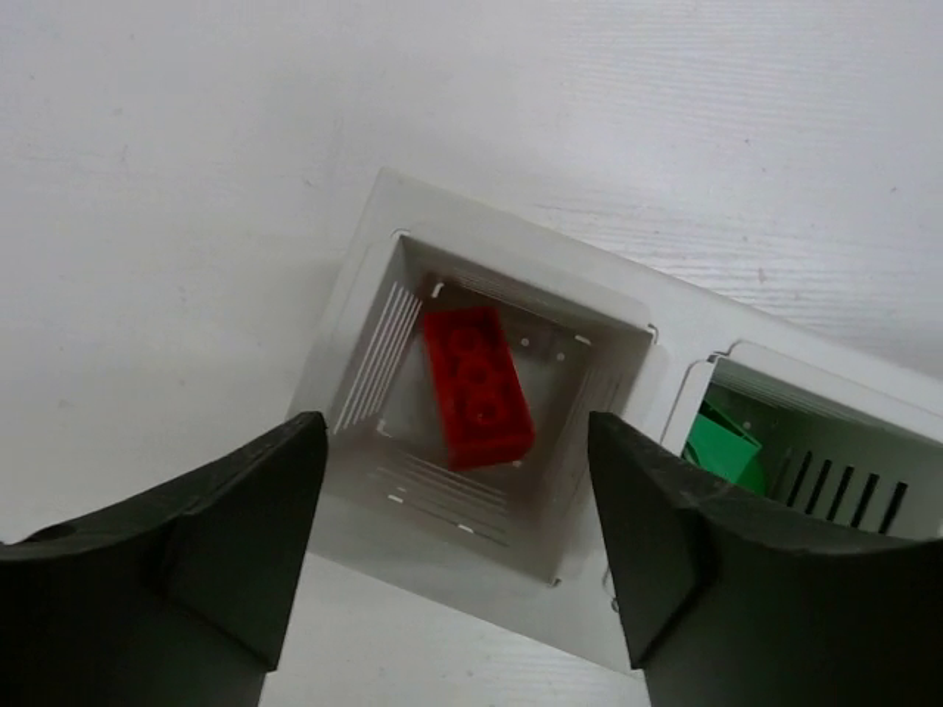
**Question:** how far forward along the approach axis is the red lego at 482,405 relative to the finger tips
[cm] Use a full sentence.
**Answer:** For the fingertips to be even with the red lego at 482,405, the arm must advance 4.0 cm.

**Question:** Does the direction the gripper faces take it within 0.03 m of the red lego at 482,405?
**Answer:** Nope

